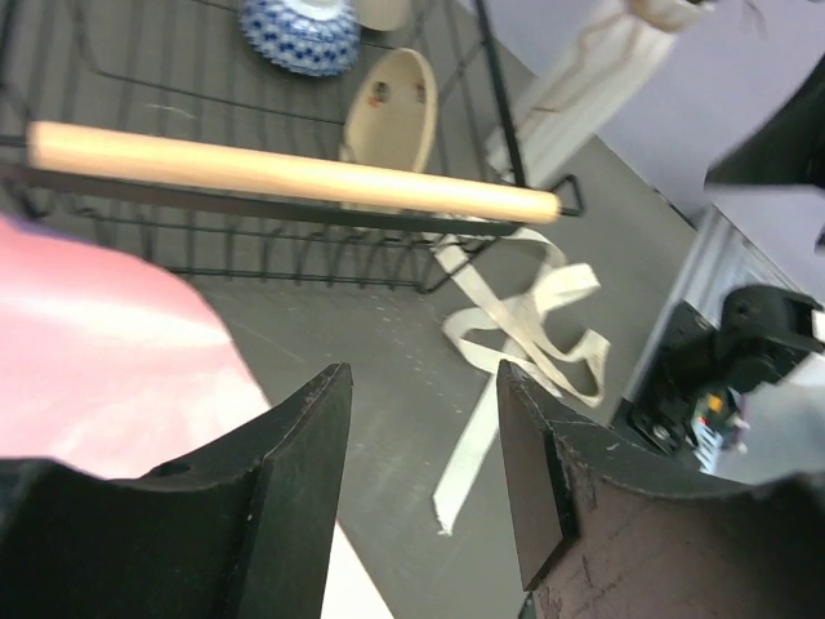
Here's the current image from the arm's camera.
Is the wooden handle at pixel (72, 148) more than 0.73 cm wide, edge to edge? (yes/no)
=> yes
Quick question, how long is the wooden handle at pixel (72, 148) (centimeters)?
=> 25 cm
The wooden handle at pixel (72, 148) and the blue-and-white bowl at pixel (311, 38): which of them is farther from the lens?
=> the blue-and-white bowl
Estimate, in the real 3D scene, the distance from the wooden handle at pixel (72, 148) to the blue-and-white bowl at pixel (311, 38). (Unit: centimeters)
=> 33 cm
